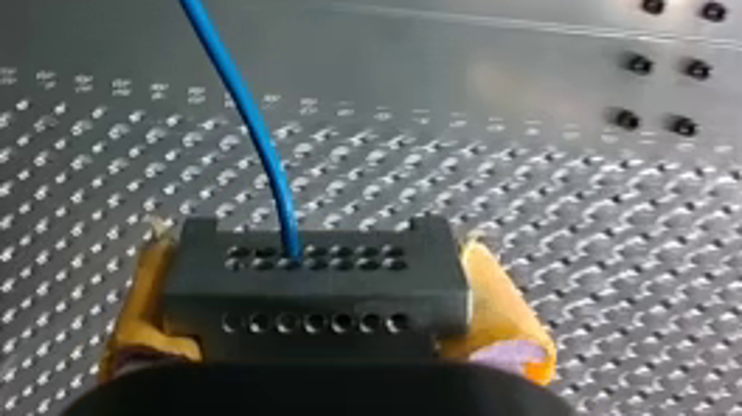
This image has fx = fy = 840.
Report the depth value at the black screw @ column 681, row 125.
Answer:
442 millimetres
